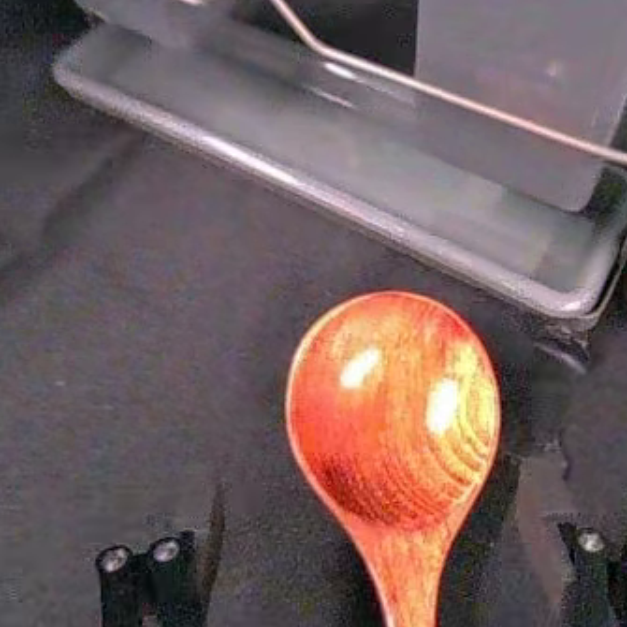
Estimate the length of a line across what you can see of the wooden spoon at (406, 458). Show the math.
Physical size ≈ 5.4 cm
Endpoints: (324, 503), (500, 408)
Size in the image = √((500 − 324)² + (503 − 408)²) = 200 px
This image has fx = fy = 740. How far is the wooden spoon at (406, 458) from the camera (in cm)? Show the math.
Depth = focal length × physical size / size in the image = 740 × 5.4 / 200 = 20.0 cm
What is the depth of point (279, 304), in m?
0.256
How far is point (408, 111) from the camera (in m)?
0.293
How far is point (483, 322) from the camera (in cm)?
24.5
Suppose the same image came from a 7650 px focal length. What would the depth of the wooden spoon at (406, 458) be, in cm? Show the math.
Depth = focal length × physical size / size in the image = 7650 × 5.4 / 200 = 206.6 cm
